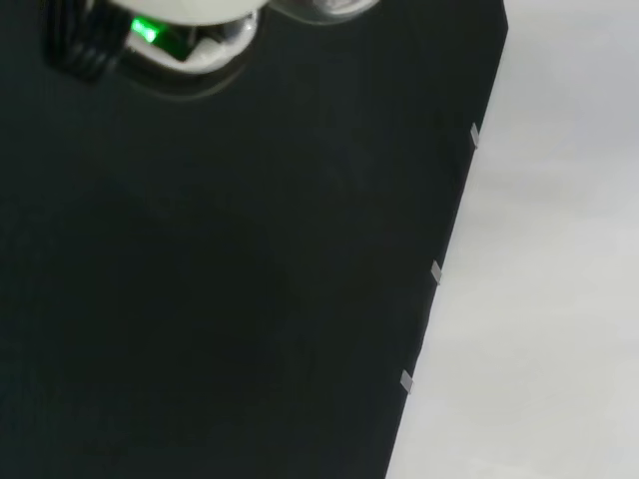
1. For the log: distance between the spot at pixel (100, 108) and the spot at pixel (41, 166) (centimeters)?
5.2 cm
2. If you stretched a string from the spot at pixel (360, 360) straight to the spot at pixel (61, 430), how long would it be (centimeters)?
39.8 cm
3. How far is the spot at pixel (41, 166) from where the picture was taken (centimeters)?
33.0 cm
